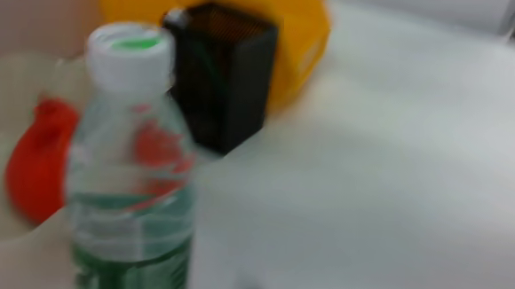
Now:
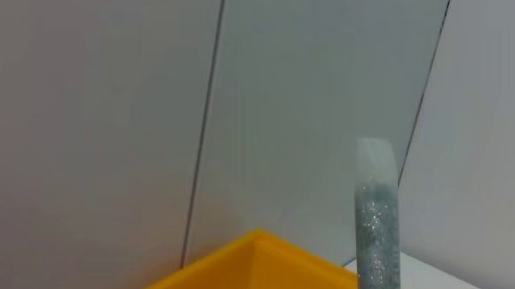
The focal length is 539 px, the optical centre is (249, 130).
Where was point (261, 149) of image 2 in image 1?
out of view
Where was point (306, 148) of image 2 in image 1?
out of view
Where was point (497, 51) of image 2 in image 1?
out of view
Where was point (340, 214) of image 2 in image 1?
out of view
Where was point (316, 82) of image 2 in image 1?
out of view
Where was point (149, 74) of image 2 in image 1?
out of view
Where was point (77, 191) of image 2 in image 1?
out of view
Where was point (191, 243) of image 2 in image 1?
out of view
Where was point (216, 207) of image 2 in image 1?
out of view
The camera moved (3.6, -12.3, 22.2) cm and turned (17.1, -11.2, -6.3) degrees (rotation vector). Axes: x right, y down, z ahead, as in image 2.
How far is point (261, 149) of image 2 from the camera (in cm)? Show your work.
Match in image 1: out of view, so can't triangulate
Depth ≈ 43.9 cm
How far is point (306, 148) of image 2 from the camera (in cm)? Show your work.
Match in image 1: out of view, so can't triangulate
Depth ≈ 49.9 cm
